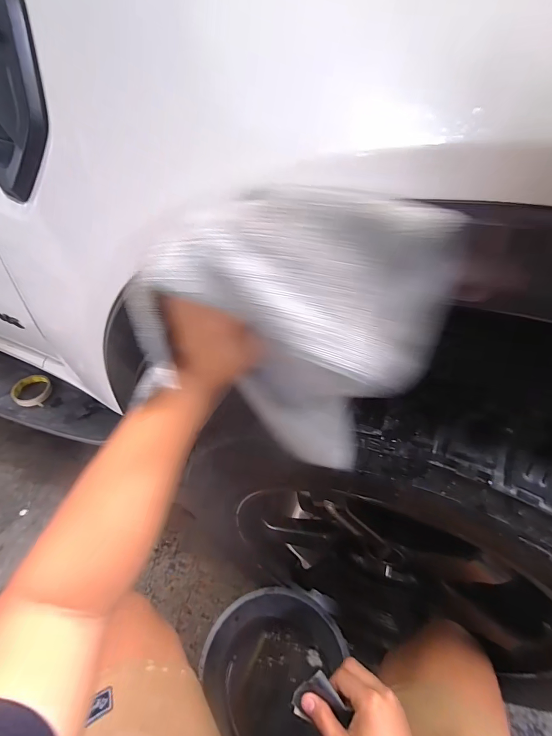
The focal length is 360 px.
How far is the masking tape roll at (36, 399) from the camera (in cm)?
89.3
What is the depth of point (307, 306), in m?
0.265
